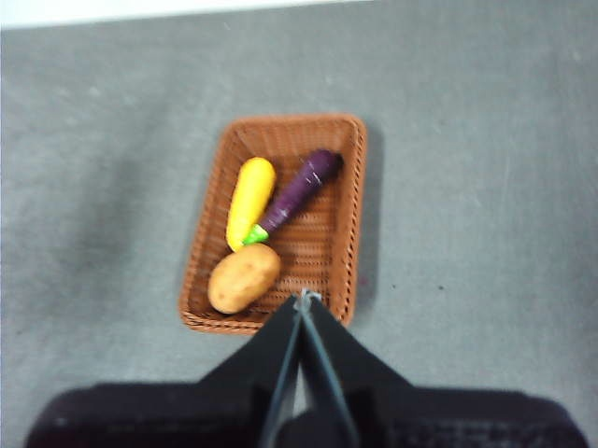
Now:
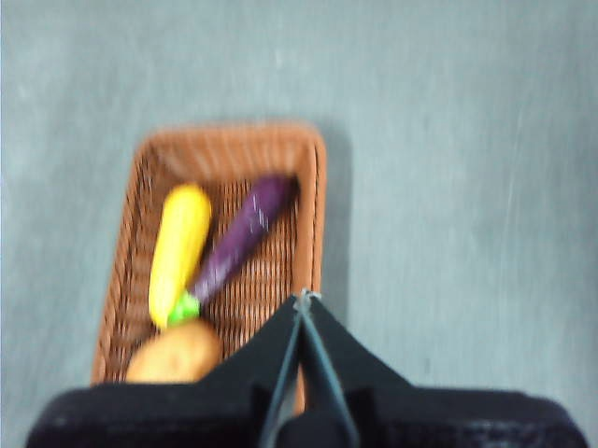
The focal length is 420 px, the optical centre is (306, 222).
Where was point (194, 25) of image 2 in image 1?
[264, 56]
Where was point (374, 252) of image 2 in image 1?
[400, 210]
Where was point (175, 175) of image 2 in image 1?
[249, 151]
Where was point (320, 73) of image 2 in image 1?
[359, 88]
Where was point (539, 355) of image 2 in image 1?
[531, 283]
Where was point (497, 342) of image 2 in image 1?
[497, 273]
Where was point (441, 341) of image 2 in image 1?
[453, 273]
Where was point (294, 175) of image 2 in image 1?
[340, 153]
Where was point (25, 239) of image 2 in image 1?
[126, 200]
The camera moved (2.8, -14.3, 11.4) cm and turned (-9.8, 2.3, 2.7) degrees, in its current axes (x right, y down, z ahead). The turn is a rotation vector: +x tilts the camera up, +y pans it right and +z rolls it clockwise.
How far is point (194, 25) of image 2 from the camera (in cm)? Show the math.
Same point in image 1: (264, 56)
Lens distortion: small
Corrected for the turn = (264, 56) rotated by (9.8, -2.3, -2.7) degrees = (232, -32)
Parallax in y = -32 - 25 = -57 px
Pixels from centre = -32 - 222 = -254 px
Depth = (focal length * move down - pixels from centre * move ahead) / parallax = (420 * (-14.3) - (-254) * 11.4) / (-57) = (-6006 - (-2895.6)) / (-57) = -3110.4 / (-57) = 54.6 cm
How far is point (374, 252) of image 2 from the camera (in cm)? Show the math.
Same point in image 1: (400, 210)
Lens distortion: small
Corrected for the turn = (400, 210) rotated by (9.8, -2.3, -2.7) degrees = (382, 133)
Parallax in y = 133 - 252 = -119 px
Pixels from centre = 133 - 222 = -89 px
Depth = (focal length * move down - pixels from centre * move ahead) / parallax = (420 * (-14.3) - (-89) * 11.4) / (-119) = (-6006 - (-1014.6)) / (-119) = -4991.4 / (-119) = 41.9 cm
